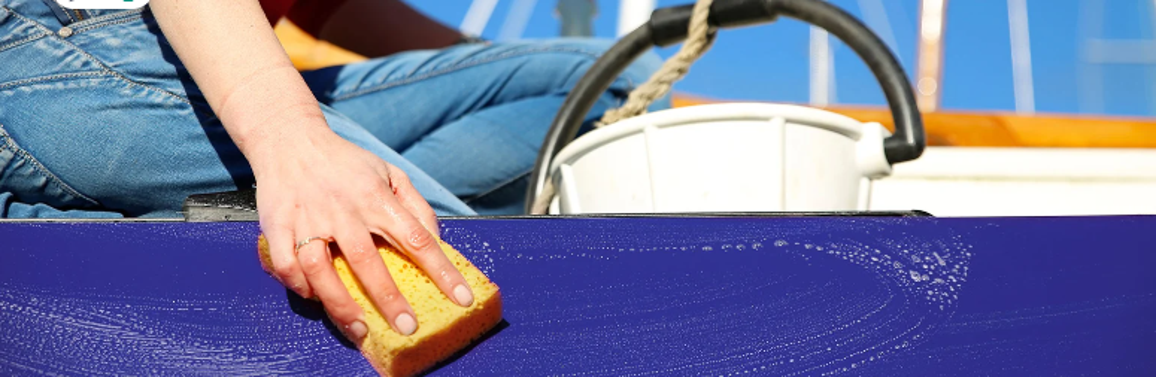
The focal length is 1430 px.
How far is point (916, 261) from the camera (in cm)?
98.0
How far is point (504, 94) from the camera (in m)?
1.655
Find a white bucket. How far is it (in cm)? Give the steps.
Position in the image: (722, 163)
Edge pixels: (549, 175), (883, 154)
Span in pixels = √((883 - 549)² + (175 - 154)²) = 335 px
True span ≈ 29.0 cm
Distance from the camera = focal length × true span / span in pixels = 1430 × 29.0 / 335 = 123.8 cm
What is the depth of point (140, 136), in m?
1.178
